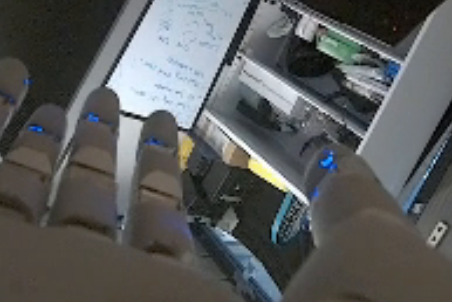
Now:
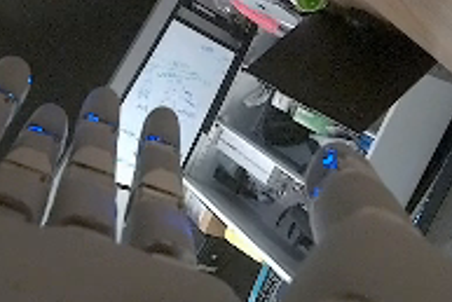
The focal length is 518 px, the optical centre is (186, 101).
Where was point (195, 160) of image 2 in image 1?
[219, 92]
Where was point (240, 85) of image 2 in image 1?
[262, 17]
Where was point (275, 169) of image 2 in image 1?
[299, 99]
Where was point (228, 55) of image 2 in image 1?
out of view
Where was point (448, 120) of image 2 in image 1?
out of view
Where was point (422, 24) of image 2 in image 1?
out of view
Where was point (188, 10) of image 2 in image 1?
out of view
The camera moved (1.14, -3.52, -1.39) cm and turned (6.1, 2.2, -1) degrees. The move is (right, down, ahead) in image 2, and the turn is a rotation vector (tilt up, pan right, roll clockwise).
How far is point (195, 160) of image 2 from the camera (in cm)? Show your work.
Same point in image 1: (219, 92)
Lens distortion: small, but non-square pixels can throw off triangulation
Depth by eye ≈ 270.2 cm
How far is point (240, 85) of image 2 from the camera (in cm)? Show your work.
Same point in image 1: (262, 17)
Lens distortion: small, but non-square pixels can throw off triangulation
Depth by eye ≈ 270.7 cm
